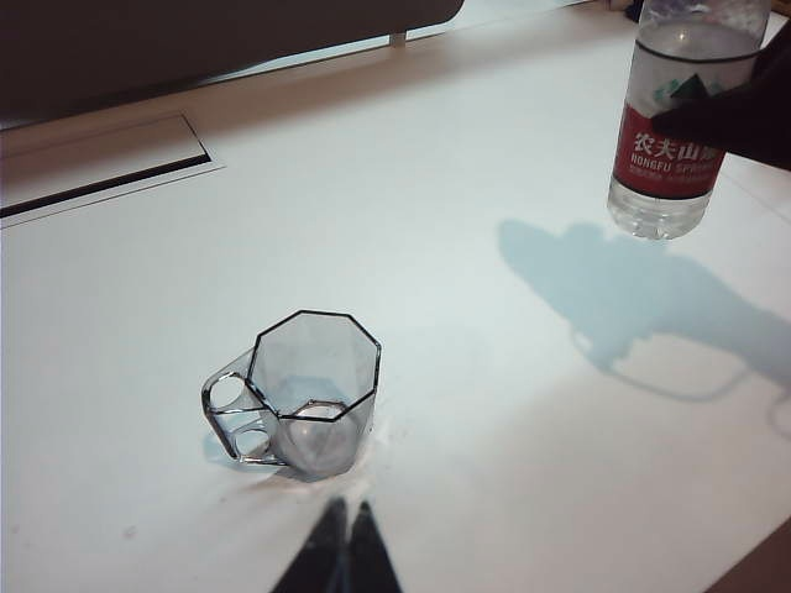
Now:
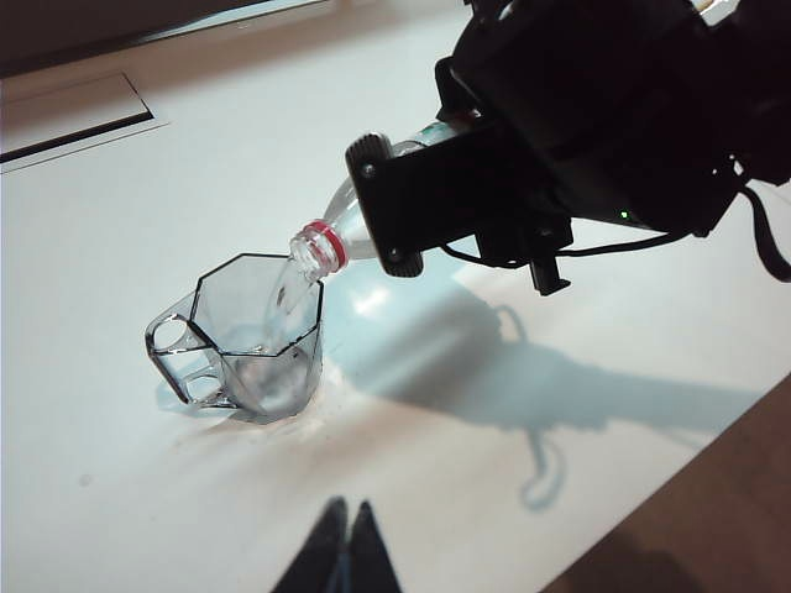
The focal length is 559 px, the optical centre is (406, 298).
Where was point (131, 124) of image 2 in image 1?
[189, 166]
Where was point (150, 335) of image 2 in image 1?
[206, 392]
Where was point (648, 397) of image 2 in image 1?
[709, 473]
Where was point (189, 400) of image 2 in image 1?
[237, 456]
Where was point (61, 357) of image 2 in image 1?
[111, 402]
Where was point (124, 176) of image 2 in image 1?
[179, 217]
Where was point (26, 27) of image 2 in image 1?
[92, 68]
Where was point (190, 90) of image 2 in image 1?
[246, 134]
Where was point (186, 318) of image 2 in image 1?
[243, 376]
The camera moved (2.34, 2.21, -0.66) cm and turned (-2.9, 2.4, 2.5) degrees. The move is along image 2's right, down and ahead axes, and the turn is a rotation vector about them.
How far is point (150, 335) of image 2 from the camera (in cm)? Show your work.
Match in image 1: (206, 392)
Lens distortion: small
With the camera's turn undone = (206, 392) rotated by (2.9, -2.4, -2.5) degrees = (185, 374)
Disparity in y = 374 − 335 = 39 px
Pixels from centre = 374 − 298 = 76 px
Depth = (focal length × move down − pixels from centre × move ahead) ÷ disparity = (559 × 2.21 − 76 × (-0.66)) ÷ 39 = (1235.39 − (-50.16)) ÷ 39 = 1285.55 ÷ 39 = 33.0 cm
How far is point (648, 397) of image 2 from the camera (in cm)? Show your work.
Match in image 1: (709, 473)
Lens distortion: small
With the camera's turn undone = (709, 473) rotated by (2.9, -2.4, -2.5) degrees = (682, 427)
Disparity in x = 682 − 648 = 34 px
Pixels from centre = 682 − 406 = 276 px
Depth = (focal length × move right − pixels from centre × move ahead) ÷ disparity = (559 × 2.34 − 276 × (-0.66)) ÷ 34 = (1308.06 − (-182.16)) ÷ 34 = 1490.22 ÷ 34 = 43.8 cm
